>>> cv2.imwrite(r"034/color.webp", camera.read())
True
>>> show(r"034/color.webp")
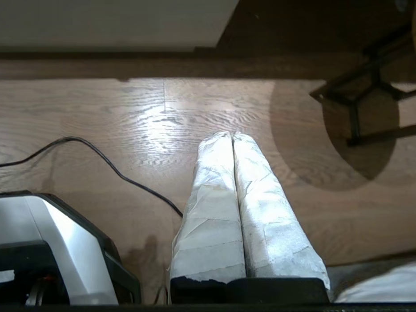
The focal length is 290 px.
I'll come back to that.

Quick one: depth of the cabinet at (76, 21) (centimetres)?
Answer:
65.0 cm
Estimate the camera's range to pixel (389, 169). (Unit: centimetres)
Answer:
105.9 cm
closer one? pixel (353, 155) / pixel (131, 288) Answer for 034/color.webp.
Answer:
pixel (131, 288)
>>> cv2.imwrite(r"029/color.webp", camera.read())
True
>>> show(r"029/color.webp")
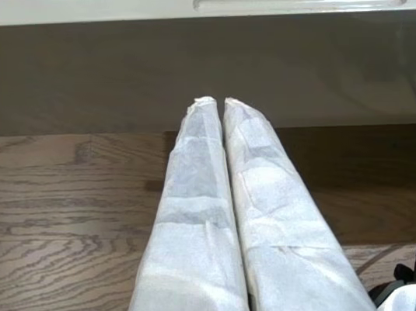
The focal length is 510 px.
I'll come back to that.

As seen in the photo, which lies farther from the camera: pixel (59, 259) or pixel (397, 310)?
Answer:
pixel (59, 259)
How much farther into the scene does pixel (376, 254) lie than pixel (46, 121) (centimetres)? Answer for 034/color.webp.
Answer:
18.2 cm
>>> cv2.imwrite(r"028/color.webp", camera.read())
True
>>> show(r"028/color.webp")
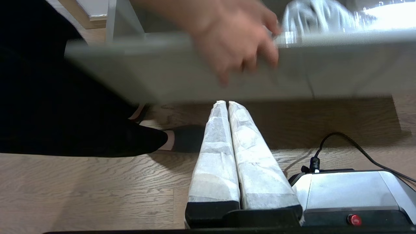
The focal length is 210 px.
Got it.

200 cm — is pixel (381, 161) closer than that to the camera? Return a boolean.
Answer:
true
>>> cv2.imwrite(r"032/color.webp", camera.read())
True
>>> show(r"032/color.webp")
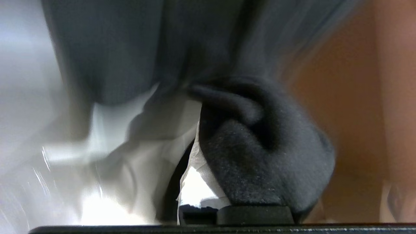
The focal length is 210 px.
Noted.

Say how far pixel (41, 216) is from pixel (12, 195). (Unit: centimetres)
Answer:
4.2 cm
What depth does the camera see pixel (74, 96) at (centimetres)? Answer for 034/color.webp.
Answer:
83.5 cm
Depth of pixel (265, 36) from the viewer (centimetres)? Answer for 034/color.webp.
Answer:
96.5 cm
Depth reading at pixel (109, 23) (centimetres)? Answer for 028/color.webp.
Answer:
38.6 cm
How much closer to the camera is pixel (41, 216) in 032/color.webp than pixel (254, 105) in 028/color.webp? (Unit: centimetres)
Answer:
64.6 cm
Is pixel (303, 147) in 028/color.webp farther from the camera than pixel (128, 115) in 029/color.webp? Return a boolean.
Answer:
true
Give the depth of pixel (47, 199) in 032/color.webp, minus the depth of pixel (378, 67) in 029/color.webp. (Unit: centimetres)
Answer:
-10.5 cm
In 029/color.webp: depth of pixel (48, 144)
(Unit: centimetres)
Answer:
90.0 cm
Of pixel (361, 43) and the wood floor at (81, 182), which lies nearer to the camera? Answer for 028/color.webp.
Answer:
pixel (361, 43)
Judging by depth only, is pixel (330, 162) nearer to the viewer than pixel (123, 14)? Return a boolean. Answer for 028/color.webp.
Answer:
false
